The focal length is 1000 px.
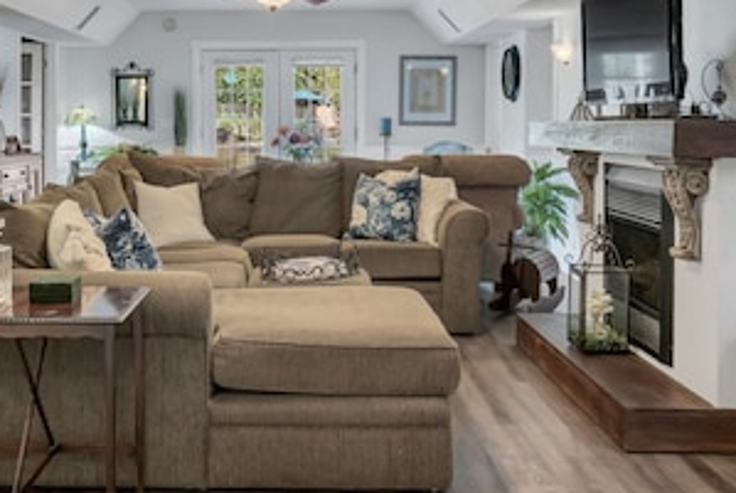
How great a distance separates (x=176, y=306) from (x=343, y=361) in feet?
1.91

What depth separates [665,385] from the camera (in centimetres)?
426

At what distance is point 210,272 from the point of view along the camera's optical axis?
519 cm

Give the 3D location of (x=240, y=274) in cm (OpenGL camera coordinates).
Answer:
(-68, -15, -525)

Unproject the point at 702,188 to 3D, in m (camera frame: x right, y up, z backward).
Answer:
(1.26, 0.23, -3.94)

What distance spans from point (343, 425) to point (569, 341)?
198 centimetres

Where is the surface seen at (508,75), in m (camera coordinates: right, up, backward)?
(1.40, 1.73, -10.11)

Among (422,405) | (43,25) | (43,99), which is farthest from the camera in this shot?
(43,99)

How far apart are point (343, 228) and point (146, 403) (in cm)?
356

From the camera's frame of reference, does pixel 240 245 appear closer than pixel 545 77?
Yes

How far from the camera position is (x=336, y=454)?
3370mm

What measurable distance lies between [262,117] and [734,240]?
304 inches

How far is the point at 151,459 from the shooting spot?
10.8 feet

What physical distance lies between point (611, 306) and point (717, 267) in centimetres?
95

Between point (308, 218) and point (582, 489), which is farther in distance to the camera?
point (308, 218)

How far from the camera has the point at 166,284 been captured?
128 inches

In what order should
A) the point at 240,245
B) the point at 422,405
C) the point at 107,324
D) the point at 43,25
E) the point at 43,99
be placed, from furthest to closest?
the point at 43,99, the point at 43,25, the point at 240,245, the point at 422,405, the point at 107,324

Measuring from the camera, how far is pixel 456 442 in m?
4.00

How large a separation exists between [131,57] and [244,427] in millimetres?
8263

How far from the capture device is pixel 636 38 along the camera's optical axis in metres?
4.41

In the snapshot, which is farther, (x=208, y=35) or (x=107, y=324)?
(x=208, y=35)

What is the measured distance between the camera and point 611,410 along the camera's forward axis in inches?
160

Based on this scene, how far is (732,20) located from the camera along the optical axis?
4996mm
